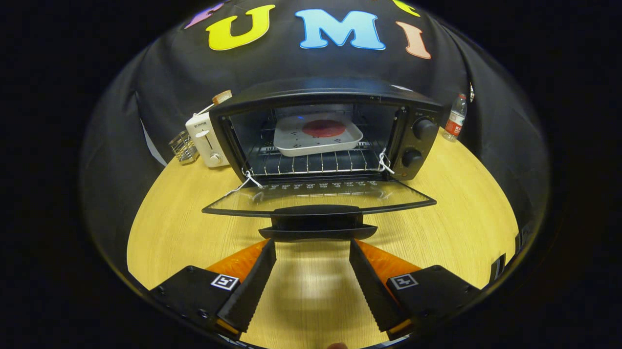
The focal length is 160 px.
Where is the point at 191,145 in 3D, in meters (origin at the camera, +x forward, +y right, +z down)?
(0.405, -0.384, -0.112)

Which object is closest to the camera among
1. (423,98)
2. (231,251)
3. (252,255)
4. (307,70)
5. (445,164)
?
(252,255)

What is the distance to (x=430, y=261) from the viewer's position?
152 millimetres

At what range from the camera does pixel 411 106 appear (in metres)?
0.156

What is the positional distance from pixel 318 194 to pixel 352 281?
167 mm

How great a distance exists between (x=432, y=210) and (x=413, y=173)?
0.086 m

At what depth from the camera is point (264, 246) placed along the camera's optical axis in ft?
0.411

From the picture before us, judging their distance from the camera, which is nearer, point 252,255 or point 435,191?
point 252,255

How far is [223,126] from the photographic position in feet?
0.563

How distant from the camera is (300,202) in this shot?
257 millimetres

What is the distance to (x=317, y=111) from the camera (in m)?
0.424

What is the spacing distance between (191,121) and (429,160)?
1.870 feet

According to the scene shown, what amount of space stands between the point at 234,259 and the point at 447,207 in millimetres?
339

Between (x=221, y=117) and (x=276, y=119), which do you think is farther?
(x=276, y=119)

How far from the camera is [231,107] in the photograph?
0.152 metres

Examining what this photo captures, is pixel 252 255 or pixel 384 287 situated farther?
pixel 252 255

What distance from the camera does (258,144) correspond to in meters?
0.300

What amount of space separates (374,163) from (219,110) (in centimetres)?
25.2

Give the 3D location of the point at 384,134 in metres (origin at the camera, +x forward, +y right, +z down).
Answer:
(0.236, 0.119, -0.077)

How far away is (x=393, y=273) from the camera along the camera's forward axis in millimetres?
74

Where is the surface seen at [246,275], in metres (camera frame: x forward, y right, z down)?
(0.079, -0.043, 0.075)

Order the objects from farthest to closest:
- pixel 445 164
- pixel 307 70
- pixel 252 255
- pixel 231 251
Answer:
pixel 307 70 > pixel 445 164 > pixel 231 251 > pixel 252 255

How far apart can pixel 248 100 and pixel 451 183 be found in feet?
1.352
